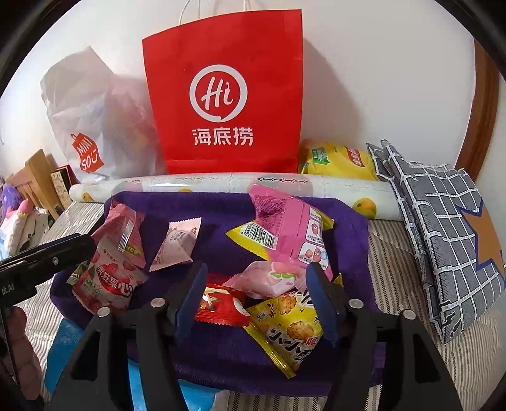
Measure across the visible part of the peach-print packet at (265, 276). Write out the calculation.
Real size ~ 3.1 cm
Opposite edges: (265, 260), (265, 299)
Size in pixels = 299 - 260 = 39 px
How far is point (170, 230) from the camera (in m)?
0.232
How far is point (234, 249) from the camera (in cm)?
21.4
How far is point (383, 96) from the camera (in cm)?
26.2
